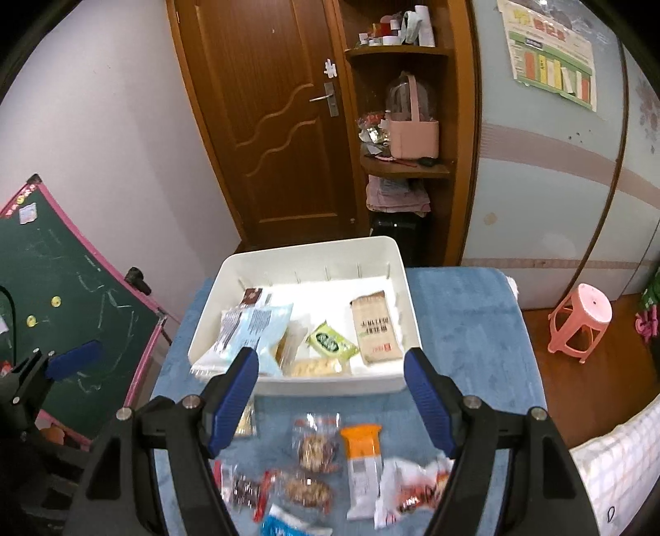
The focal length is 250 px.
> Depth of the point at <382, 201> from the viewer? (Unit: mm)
Roughly 1050 mm
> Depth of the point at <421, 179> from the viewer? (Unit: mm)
Roughly 1100 mm
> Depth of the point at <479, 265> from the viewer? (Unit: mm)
Roughly 899 mm
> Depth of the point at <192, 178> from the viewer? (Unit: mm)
Roughly 1177 mm
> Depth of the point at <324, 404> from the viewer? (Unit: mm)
Roughly 324 mm
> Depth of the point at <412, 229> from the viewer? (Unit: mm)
Roughly 1051 mm
